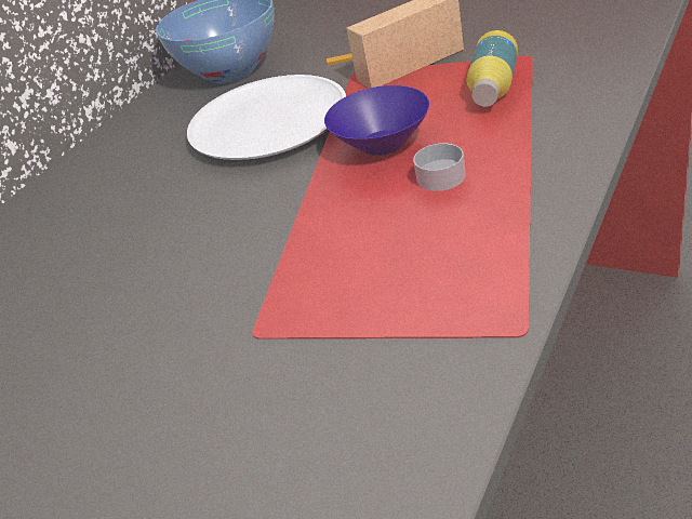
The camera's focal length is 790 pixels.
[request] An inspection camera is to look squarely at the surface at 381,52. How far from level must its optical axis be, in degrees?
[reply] 0 deg
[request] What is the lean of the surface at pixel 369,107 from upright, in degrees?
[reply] 40 deg
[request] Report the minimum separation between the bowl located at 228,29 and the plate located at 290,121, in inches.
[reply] 1.3 inches
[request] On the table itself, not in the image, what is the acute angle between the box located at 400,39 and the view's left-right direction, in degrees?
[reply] 29 deg
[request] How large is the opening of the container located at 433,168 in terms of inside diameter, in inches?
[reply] 2.0 inches
